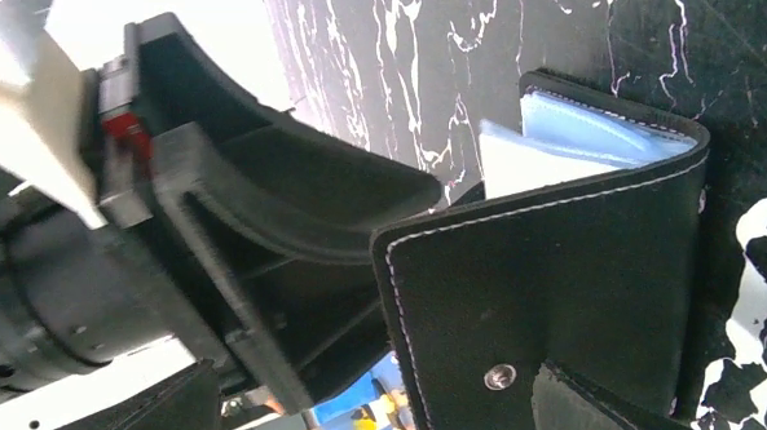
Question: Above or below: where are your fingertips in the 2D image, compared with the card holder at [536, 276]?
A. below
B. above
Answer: A

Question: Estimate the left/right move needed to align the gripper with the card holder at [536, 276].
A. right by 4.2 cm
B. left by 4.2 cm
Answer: A

